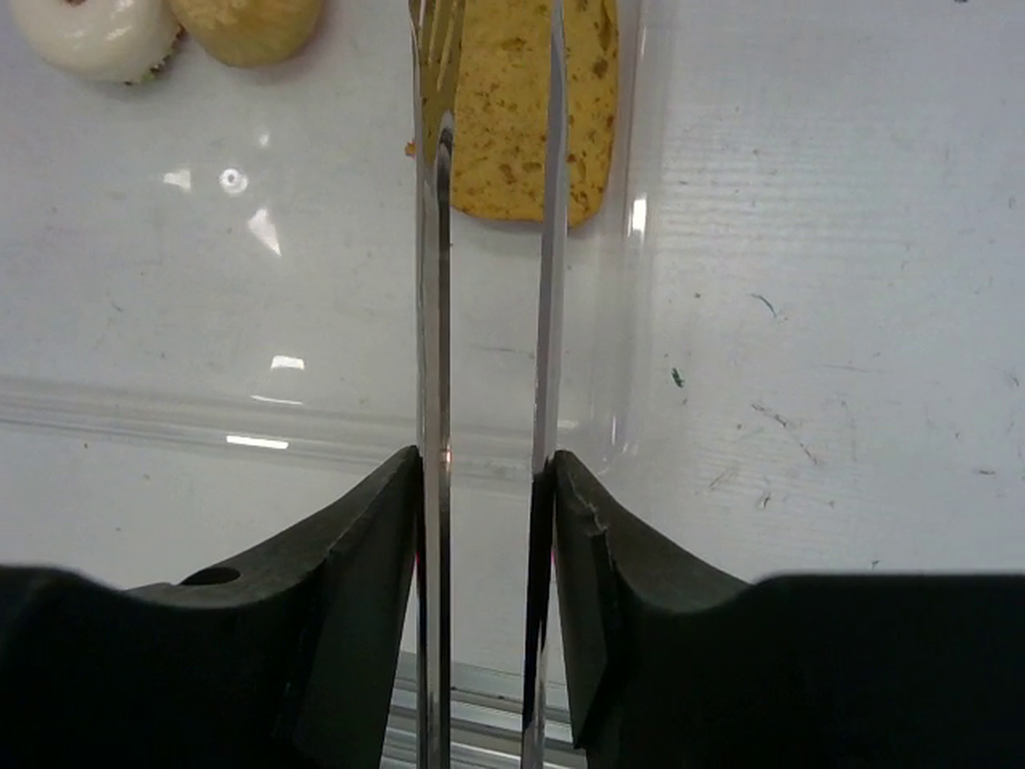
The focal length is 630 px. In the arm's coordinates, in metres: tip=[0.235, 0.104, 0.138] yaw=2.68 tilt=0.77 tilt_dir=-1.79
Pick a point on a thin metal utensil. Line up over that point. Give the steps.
Thin metal utensil: at (556, 180)
Where the gripper would land: (562, 390)
Error right in the image ≈ 0.001 m
Error up in the image ≈ 0.082 m
Image right, in the arm's axes = (cos(yaw), sin(yaw)) = (cos(2.68), sin(2.68)) = (-0.895, 0.445)
Image up, in the arm's axes = (-sin(yaw), cos(yaw)) = (-0.445, -0.895)
Move = error right × image right + error up × image up = 0.001 × (-0.895, 0.445) + 0.082 × (-0.445, -0.895) = (-0.037, -0.073) m
New position = tip + move = (0.235, 0.104) + (-0.037, -0.073) = (0.198, 0.031) m
Distance to move = √((-0.037)² + (-0.073)²) = 0.082 m
Lined up to begin with (within 0.02 m)? 0.082 ≥ 0.02, so no
